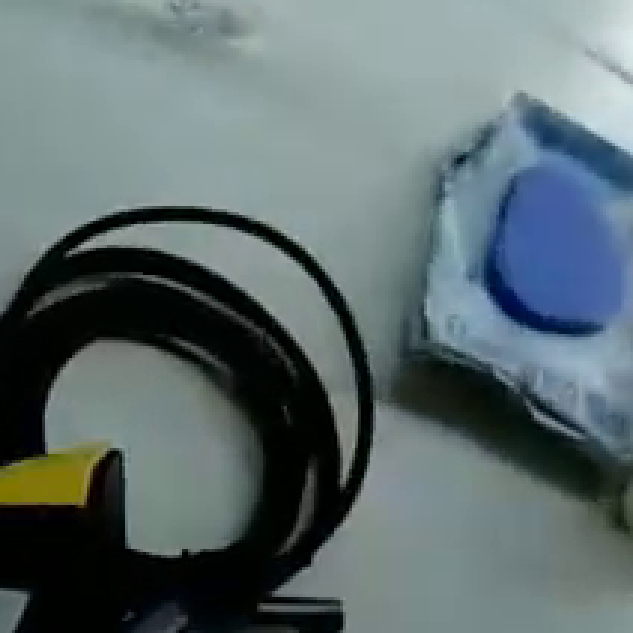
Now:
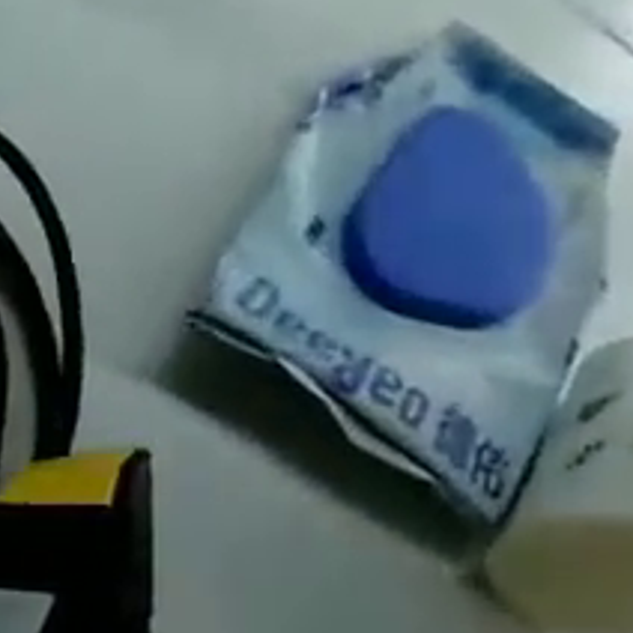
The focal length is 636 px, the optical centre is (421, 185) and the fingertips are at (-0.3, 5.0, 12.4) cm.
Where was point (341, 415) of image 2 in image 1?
[529, 404]
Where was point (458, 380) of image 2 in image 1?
[587, 373]
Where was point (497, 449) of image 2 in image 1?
[621, 416]
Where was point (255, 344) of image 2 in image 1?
[473, 362]
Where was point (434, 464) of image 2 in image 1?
[589, 430]
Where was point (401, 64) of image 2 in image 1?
[490, 133]
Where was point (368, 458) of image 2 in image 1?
[544, 431]
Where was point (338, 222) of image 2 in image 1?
[482, 266]
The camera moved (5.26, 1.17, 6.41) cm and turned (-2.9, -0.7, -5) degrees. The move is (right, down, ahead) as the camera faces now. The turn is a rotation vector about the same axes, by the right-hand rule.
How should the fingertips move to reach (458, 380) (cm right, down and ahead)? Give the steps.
Match in image 1: (587, 373)
Lens distortion: too large to triangulate
Estimated depth ≈ 18.1 cm
Right of the camera ≈ 1.1 cm
Down from the camera ≈ 5.7 cm
From the fingertips = (right, down, depth) - fingertips = (1.1, 5.7, 18.1) - (-0.3, 5.0, 12.4) = (1.4, 0.7, 5.7) cm
If I closed now, would that point be between the fingertips? no
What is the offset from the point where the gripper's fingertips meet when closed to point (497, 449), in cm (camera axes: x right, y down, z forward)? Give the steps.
Match in image 1: (621, 416)
Lens distortion: too large to triangulate
Estimated depth ≈ 16.7 cm
Right of the camera ≈ 2.1 cm
Down from the camera ≈ 7.4 cm
From the fingertips = (right, down, depth) - fingertips = (2.1, 7.4, 16.7) - (-0.3, 5.0, 12.4) = (2.4, 2.4, 4.3) cm
If I closed now, would that point be between the fingertips? no
